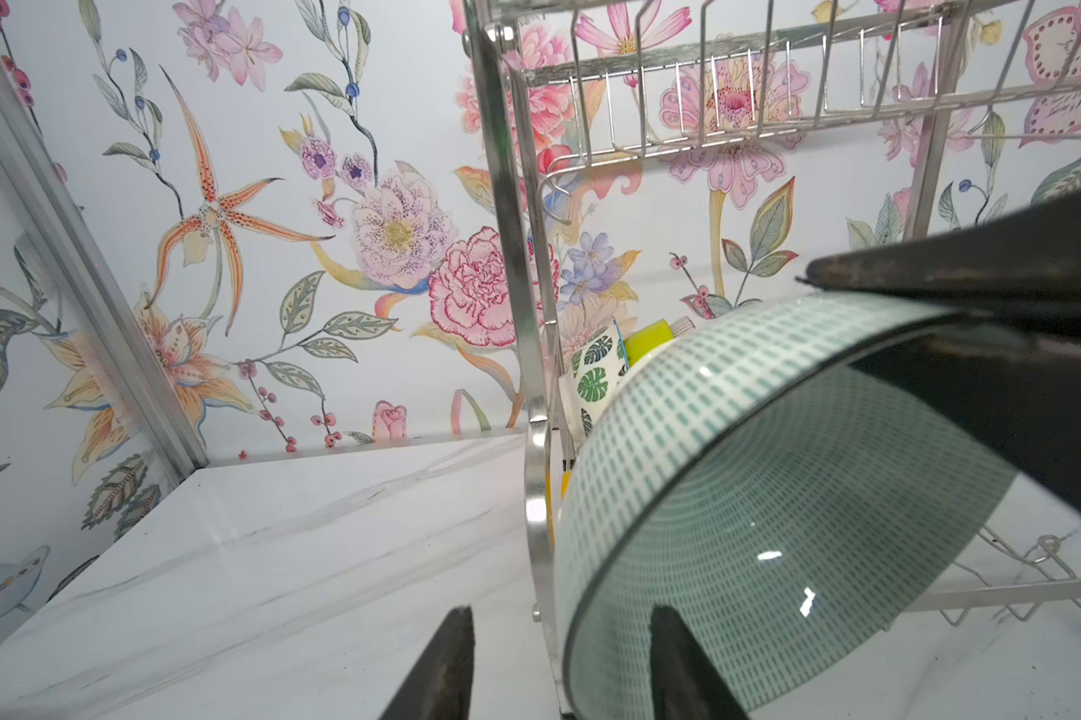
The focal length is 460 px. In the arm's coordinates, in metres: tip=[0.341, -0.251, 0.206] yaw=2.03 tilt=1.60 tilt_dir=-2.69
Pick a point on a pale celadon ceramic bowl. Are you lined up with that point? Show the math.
Pale celadon ceramic bowl: pixel (779, 497)
Spot straight below the gripper: (558, 642)
Gap right in the image ≈ 0.067 m
Gap up in the image ≈ 0.047 m
Image right, in the arm's axes = (cos(yaw), sin(yaw)) = (cos(2.03), sin(2.03)) = (-0.443, 0.896)
Image up, in the arm's axes = (-sin(yaw), cos(yaw)) = (-0.896, -0.443)
Move = gap right × image right + gap up × image up = 0.067 × (-0.443, 0.896) + 0.047 × (-0.896, -0.443) = (-0.072, 0.039) m
Goal = tip + move = (0.341, -0.251) + (-0.072, 0.039) = (0.269, -0.212) m
Length of the move = √((-0.072)² + 0.039²) = 0.082 m
Lined up (within 0.02 m)? 0.082 ≥ 0.02, so no
